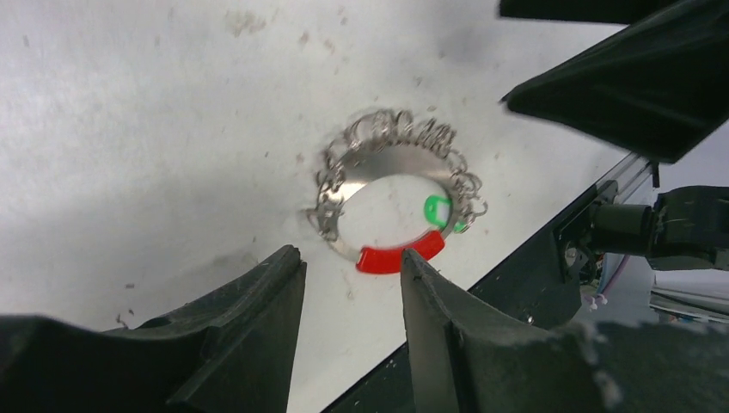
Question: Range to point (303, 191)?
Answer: 21.5 cm.

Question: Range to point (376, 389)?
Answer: 25.9 cm.

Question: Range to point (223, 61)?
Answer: 18.3 cm.

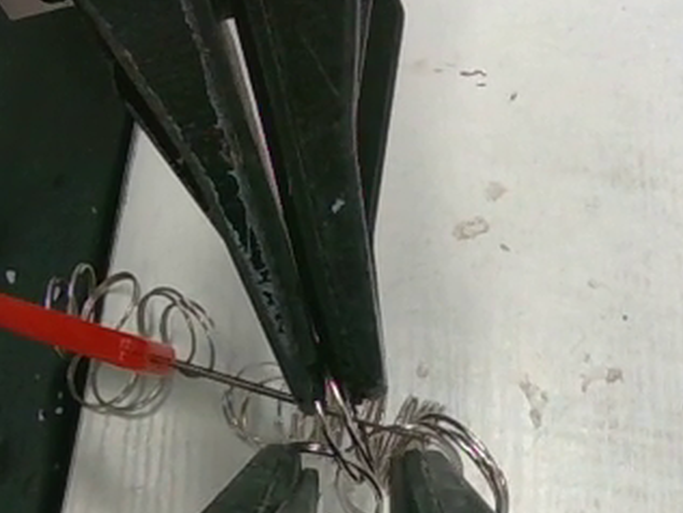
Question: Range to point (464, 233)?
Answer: 29.4 cm.

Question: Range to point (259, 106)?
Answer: 12.8 cm.

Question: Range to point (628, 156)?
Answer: 31.3 cm.

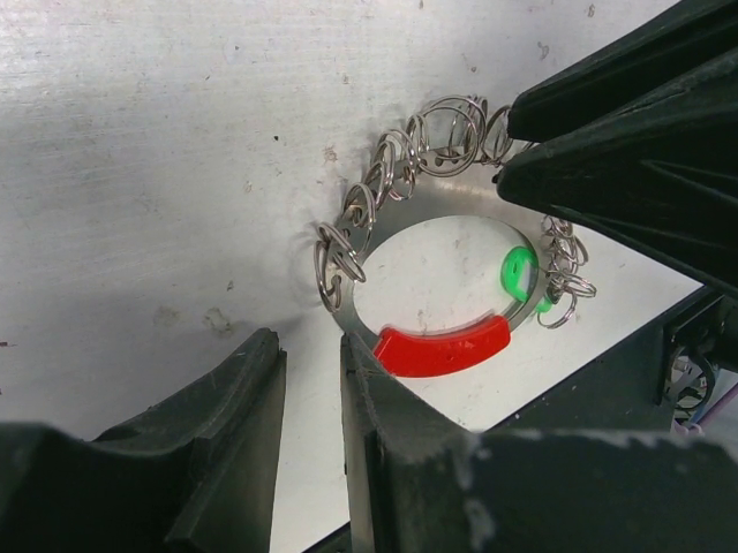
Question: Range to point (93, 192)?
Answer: 11.6 cm.

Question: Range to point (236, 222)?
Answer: 14.3 cm.

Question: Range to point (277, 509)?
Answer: 18.1 cm.

